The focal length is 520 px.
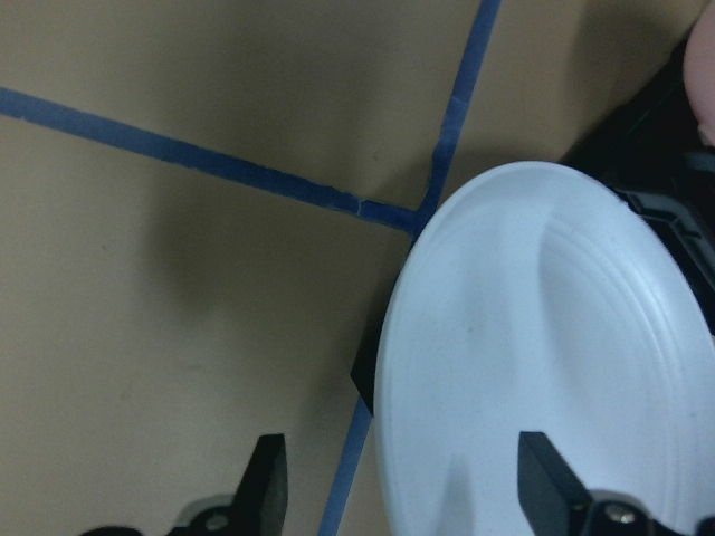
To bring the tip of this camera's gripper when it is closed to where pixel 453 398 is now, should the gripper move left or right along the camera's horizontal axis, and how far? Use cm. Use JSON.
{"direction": "right", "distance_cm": 2.4}

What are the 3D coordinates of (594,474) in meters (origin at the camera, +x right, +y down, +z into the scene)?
(0.106, 0.092, 0.234)

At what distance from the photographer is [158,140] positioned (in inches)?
8.17

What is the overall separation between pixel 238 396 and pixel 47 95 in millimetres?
145

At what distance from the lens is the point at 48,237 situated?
0.205 m

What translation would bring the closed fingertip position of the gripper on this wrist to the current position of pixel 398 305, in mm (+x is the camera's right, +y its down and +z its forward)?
(0, -46, 9)

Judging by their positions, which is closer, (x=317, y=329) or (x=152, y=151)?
(x=152, y=151)

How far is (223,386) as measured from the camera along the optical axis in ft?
0.769

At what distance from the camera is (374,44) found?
0.221 meters

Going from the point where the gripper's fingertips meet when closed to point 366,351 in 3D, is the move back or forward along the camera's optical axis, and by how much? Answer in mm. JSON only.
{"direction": "forward", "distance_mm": 87}

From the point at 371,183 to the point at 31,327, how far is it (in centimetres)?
15.4

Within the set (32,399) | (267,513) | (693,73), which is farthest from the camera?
(32,399)

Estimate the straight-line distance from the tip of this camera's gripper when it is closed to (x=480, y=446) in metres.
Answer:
0.066

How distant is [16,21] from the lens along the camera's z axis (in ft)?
0.619

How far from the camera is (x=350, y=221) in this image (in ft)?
0.766

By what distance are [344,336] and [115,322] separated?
9.9 cm

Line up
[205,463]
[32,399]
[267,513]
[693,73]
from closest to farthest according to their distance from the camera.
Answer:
1. [267,513]
2. [693,73]
3. [32,399]
4. [205,463]

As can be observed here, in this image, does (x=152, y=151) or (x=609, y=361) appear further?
(x=609, y=361)

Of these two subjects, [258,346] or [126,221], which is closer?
[126,221]

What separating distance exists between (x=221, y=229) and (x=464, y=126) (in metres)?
0.118

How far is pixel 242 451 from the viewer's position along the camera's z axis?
0.243 metres

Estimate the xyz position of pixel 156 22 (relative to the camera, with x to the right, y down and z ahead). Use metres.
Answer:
(-0.079, -0.095, 0.200)

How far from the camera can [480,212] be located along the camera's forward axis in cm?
19.7

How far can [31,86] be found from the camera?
0.636 feet

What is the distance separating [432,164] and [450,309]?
0.073m

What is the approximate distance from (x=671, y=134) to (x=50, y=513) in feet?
1.059

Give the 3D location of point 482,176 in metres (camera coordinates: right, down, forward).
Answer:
(0.043, -0.033, 0.183)
